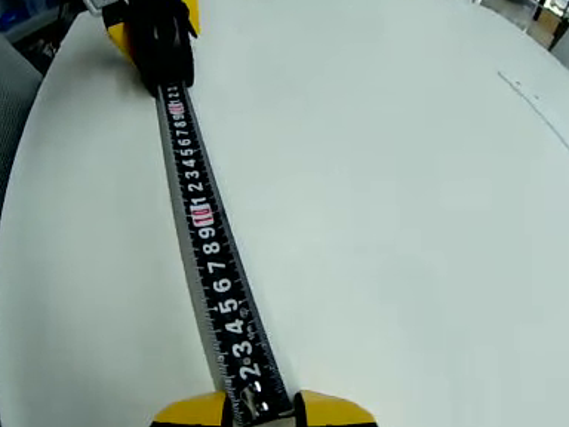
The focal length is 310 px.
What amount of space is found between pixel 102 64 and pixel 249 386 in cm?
33.7

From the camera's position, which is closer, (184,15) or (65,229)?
(65,229)

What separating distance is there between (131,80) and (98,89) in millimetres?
34

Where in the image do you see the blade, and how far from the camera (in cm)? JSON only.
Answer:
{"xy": [208, 242], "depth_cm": 15.2}

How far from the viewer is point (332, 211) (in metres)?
0.178

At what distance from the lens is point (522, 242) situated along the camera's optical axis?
0.593ft

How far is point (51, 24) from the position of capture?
0.671 meters

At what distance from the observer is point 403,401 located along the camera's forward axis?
0.122 metres

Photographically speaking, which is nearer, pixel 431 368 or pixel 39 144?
pixel 431 368

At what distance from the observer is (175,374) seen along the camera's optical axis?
12.2 centimetres

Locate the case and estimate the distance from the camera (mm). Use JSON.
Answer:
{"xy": [157, 33], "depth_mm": 210}

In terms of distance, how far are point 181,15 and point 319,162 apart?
179 mm

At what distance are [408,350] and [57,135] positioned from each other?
293 mm

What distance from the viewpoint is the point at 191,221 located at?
158mm

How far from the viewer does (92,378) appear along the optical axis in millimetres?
114

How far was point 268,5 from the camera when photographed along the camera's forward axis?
1.224 ft

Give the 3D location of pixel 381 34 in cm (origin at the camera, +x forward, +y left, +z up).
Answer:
(34.3, -12.6, 23.2)

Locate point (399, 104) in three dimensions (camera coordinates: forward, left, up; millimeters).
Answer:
(249, -100, 96)

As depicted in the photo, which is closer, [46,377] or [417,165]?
[46,377]
